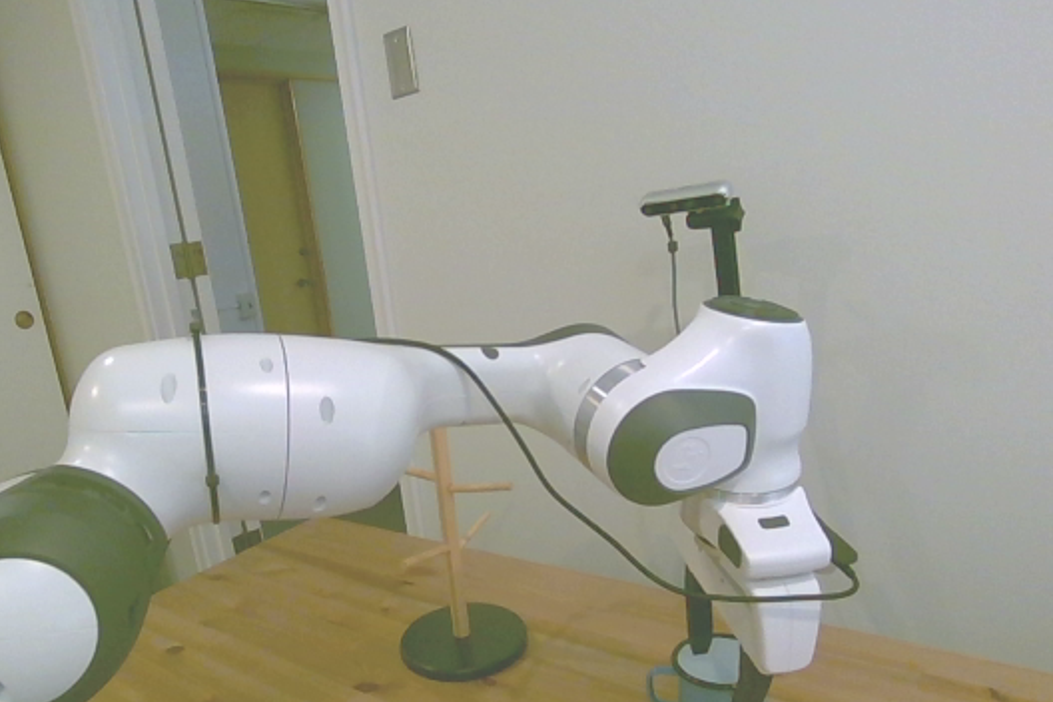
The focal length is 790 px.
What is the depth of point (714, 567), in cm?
63.6
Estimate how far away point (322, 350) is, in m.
0.435
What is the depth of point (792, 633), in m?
0.550
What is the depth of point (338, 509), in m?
0.446
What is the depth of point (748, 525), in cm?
56.2
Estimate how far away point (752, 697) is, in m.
0.633
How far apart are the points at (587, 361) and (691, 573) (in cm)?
25.7
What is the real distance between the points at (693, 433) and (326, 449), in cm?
24.0
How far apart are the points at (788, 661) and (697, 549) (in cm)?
13.2
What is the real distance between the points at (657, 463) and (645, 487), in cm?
1.9
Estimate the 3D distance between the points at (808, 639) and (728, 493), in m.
0.114
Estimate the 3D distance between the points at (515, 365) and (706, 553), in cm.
22.9
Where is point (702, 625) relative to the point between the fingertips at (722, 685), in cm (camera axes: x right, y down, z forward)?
-1.0, -4.7, 2.2
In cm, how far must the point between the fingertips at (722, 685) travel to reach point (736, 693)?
5.9
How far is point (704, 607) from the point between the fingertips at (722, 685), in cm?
6.8
